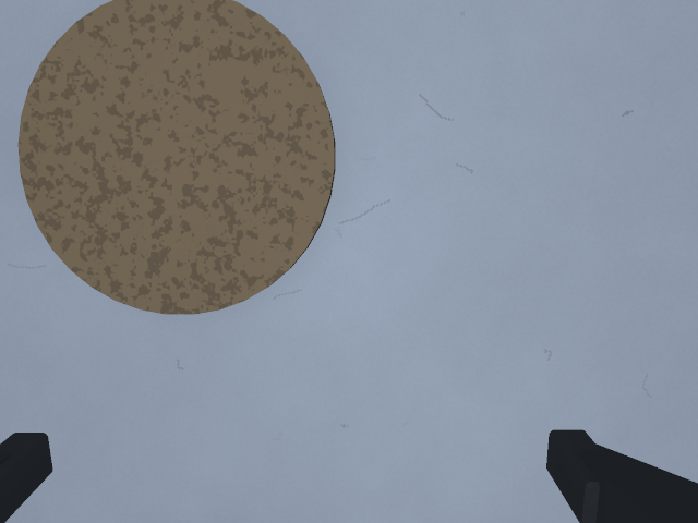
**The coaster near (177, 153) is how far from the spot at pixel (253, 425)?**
The distance is about 3.2 inches.

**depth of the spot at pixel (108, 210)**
The camera is 5.6 inches from the spot at pixel (108, 210).

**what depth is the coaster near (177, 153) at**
About 5.5 inches from the camera.

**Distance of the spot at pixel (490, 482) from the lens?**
Its depth is about 5.9 inches.

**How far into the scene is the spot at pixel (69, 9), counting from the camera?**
It's roughly 5.6 inches from the lens.

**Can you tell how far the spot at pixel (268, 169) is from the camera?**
About 5.5 inches.

